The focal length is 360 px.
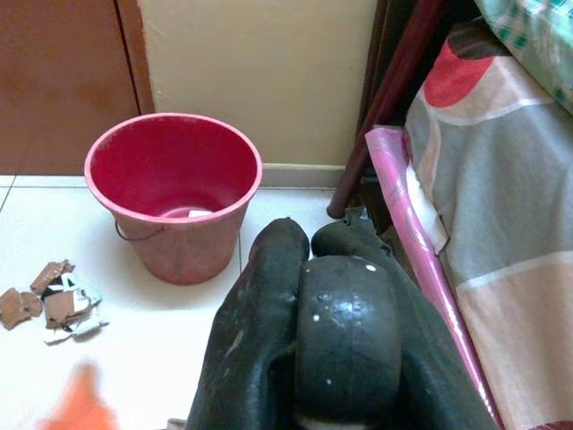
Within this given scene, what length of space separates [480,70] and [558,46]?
10.4cm

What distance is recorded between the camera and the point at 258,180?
67.0 cm

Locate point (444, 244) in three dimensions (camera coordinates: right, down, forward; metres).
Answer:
(0.227, 0.051, 0.532)

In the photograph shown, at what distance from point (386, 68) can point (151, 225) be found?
1.716ft

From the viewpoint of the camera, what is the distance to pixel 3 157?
0.860 meters

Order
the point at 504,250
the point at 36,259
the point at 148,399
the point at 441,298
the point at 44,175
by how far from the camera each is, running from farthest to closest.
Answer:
the point at 44,175
the point at 36,259
the point at 148,399
the point at 441,298
the point at 504,250

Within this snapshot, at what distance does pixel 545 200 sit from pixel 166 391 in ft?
2.194

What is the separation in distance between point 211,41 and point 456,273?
1.948 feet

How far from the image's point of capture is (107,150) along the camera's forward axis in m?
0.687

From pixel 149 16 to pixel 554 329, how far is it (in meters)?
0.760

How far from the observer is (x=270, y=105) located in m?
0.821

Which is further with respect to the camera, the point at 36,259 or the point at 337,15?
the point at 36,259

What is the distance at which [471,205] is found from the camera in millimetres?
485

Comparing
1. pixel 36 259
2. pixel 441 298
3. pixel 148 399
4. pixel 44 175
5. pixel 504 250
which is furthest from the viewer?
pixel 44 175

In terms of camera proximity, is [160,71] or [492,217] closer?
[492,217]

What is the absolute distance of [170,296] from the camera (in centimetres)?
78.6

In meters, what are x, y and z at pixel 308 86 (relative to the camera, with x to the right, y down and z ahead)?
(0.042, -0.266, 0.791)

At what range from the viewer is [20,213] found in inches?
33.35

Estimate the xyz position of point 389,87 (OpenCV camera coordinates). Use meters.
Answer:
(0.186, -0.227, 0.678)

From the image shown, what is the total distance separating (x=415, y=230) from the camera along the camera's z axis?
577 mm

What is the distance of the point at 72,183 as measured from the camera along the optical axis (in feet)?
3.019

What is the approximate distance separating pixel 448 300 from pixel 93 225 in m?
0.775

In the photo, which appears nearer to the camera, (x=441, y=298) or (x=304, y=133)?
(x=441, y=298)
